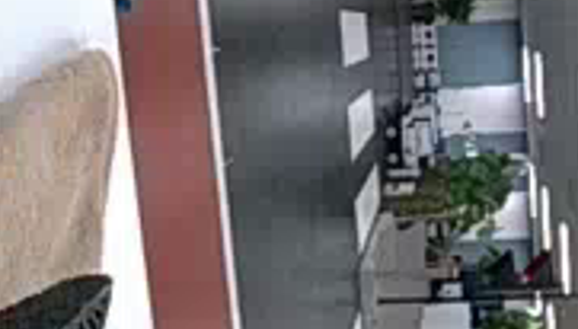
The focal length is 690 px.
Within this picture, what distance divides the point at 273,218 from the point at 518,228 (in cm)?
789.1

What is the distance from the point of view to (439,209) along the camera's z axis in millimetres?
8913

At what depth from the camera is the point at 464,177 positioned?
9328mm

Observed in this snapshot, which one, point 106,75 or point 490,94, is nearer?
point 106,75

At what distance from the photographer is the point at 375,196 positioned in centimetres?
851.4

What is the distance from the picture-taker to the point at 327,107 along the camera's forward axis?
578.6cm

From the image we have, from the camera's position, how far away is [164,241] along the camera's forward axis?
8.474 feet

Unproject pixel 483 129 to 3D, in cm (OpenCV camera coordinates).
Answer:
(336.6, -59.7, 1160.8)

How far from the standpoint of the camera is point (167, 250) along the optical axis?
102.36 inches

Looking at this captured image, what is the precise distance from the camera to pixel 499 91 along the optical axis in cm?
1139.3

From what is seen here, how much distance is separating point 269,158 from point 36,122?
361.9 centimetres

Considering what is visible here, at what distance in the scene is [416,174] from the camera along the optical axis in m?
9.63

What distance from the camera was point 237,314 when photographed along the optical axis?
3.34 m

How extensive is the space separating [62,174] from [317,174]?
15.879 ft

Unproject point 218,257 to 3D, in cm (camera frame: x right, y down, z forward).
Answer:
(-29.1, 39.8, 314.6)

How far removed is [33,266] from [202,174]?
2.56 metres

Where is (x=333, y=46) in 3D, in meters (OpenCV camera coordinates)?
(0.420, -1.082, 6.271)

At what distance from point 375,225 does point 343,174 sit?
6.335 ft

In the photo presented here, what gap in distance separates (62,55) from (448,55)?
37.817 ft
